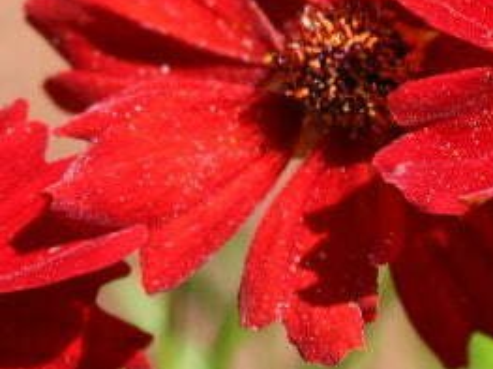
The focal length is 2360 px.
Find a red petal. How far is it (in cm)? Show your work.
Location: (177, 167)
Edge pixels: (62, 210), (297, 120)
Span in pixels = sqrt((297 - 62)^2 + (210 - 120)^2) = 252 px
Real span: about 1.4 cm
Distance = focal length * real span / span in pixels = 2360 * 1.4 / 252 = 13.1 cm
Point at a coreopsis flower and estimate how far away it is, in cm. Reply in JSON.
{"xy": [270, 102], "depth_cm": 14.3}
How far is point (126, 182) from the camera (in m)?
0.133
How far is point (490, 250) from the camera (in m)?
0.137
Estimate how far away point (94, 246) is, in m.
0.129
